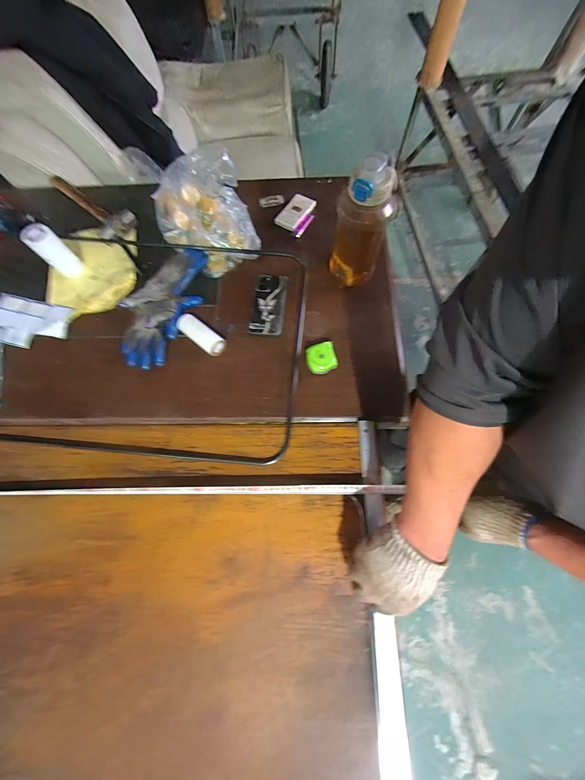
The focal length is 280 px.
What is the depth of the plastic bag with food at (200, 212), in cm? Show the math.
Edges: (181, 156), (223, 276)
True span parallel to the image plane ≈ 29.6 cm
Span in the image = √((223 − 181)² + (276 − 156)²) = 127 px
Depth = focal length × true span / span in the image = 280 × 29.6 / 127 = 65.3 cm
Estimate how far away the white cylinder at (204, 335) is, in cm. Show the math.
Edges: (179, 317), (223, 352)
True span parallel to the image plane ≈ 11.9 cm
Span in the image = √((223 − 179)² + (352 − 317)²) = 56 px
Depth = focal length × true span / span in the image = 280 × 11.9 / 56 = 59.5 cm
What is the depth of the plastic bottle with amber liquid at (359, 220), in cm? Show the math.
Edges: (387, 154), (338, 280)
True span parallel to the image plane ≈ 25.7 cm
Span in the image = √((387 − 338)² + (280 − 154)²) = 135 px
Depth = focal length × true span / span in the image = 280 × 25.7 / 135 = 53.3 cm
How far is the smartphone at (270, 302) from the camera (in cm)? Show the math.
Edges: (273, 275), (264, 337)
True span parallel to the image plane ≈ 14.0 cm
Span in the image = √((273 − 264)² + (337 − 275)²) = 63 px
Depth = focal length × true span / span in the image = 280 × 14.0 / 63 = 62.2 cm
